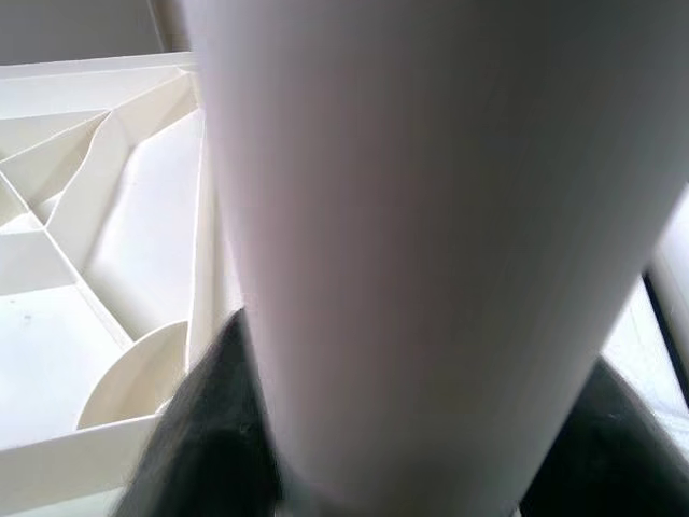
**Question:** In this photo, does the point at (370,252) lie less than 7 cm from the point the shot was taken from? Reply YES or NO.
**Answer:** YES

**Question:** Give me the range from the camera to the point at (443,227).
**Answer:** About 0.046 m.

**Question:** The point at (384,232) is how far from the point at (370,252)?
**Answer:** It comes to 0.003 m.

